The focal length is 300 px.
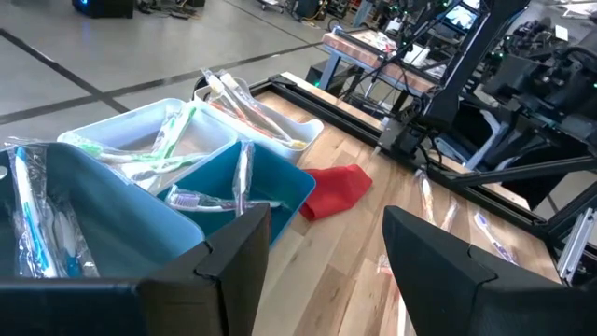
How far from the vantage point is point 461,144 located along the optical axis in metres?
1.782

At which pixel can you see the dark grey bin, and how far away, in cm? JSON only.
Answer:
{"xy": [103, 234], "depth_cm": 31.4}

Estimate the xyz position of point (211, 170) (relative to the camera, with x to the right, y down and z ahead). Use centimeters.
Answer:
(-11.1, 0.0, 37.7)

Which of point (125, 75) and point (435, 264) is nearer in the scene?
point (435, 264)

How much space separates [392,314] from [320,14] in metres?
6.104

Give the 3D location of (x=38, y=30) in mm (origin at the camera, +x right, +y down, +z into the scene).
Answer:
(-2007, -1067, 2295)

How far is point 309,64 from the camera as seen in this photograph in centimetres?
393.1

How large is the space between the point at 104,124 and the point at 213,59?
295.7 cm

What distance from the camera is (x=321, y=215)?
0.458 meters

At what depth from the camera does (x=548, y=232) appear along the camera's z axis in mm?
645

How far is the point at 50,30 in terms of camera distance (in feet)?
7.737

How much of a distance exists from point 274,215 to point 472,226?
1.385ft

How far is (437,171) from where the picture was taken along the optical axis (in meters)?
0.691

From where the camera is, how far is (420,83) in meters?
1.562

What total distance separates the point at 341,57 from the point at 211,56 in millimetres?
1901

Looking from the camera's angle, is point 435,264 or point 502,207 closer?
point 435,264

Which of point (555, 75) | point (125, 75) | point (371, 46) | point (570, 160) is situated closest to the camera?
point (555, 75)

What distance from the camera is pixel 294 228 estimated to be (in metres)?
0.428
